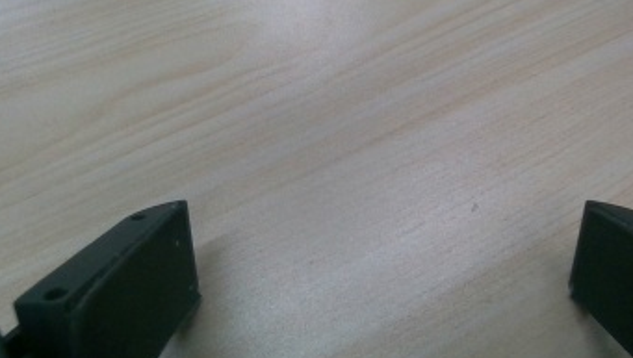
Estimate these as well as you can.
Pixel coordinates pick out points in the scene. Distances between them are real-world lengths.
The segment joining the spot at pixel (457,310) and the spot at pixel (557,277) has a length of 31 mm.
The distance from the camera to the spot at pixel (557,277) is 110 mm.
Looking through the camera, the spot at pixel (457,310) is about 108 mm away.
